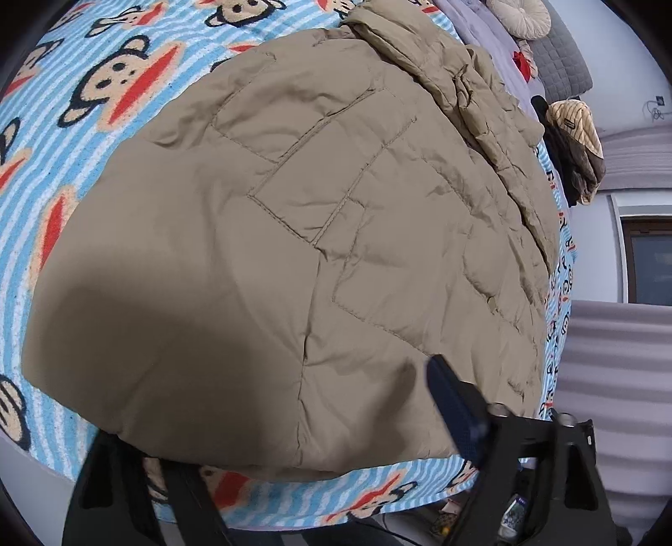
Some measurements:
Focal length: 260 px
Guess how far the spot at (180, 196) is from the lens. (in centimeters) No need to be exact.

~8 cm

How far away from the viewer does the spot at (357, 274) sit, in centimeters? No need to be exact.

~12 cm

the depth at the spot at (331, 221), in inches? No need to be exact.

~5 in

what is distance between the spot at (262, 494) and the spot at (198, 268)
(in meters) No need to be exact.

~0.12 m

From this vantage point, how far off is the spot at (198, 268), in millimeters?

~80 mm

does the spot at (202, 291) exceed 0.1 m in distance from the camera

nope

